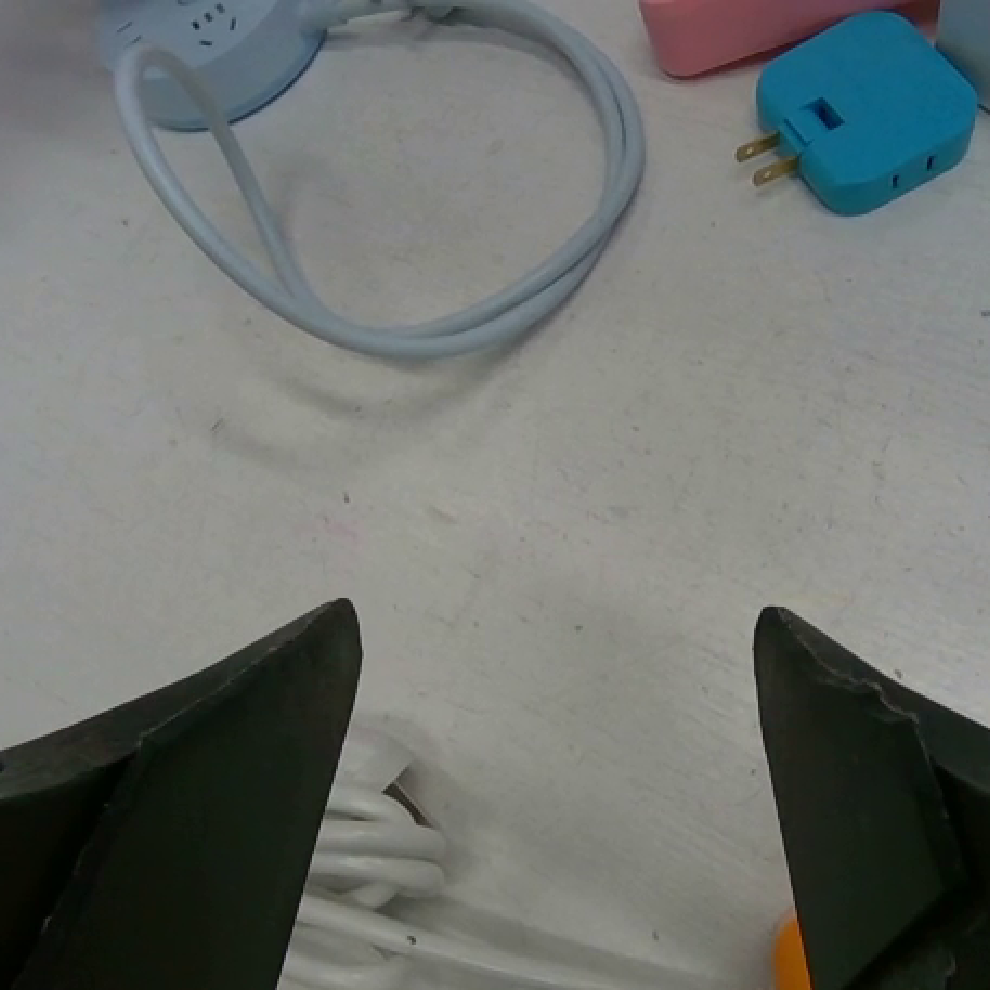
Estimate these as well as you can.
Query: Does moving the pink USB adapter located at [698, 37] a short way to the left in the image take it farther from the blue plug located at [865, 113]?
A: no
B: yes
Result: B
Query: If the arm was aimed at the blue plug located at [865, 113] but stopped at the pink USB adapter located at [698, 37], on which side of its target did it miss, right or left?
A: left
B: right
Result: A
